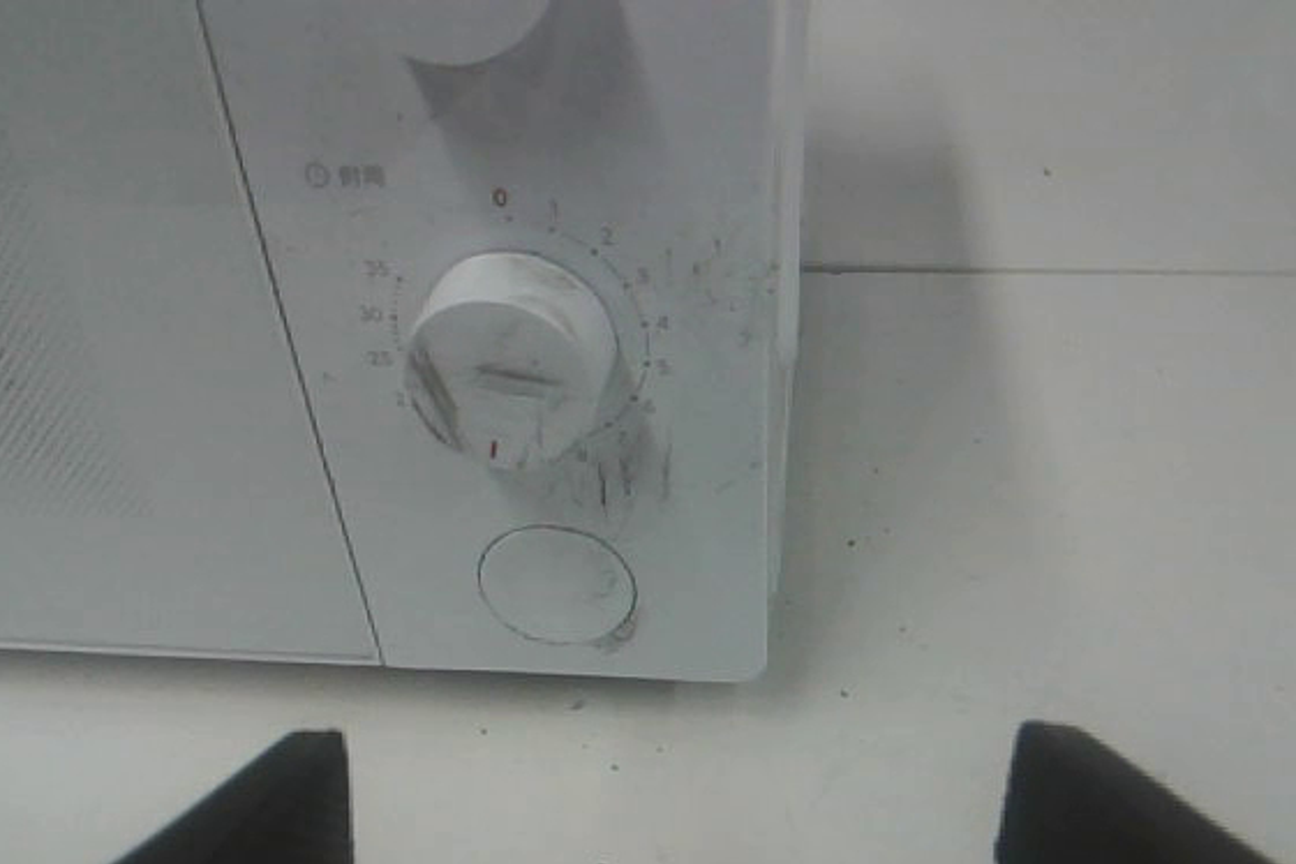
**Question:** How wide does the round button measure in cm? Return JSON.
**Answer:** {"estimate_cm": 3.5}

